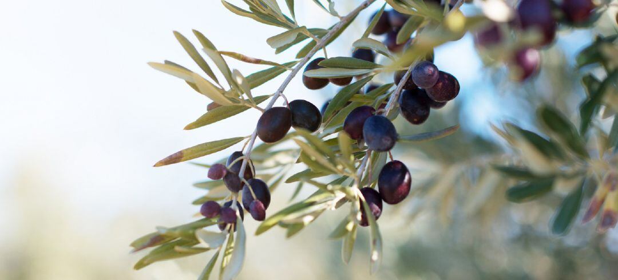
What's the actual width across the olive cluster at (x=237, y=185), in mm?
31
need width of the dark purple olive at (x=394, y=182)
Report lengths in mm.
15
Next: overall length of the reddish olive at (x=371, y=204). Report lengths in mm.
17
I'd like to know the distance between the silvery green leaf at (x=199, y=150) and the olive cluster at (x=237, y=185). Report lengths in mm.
41
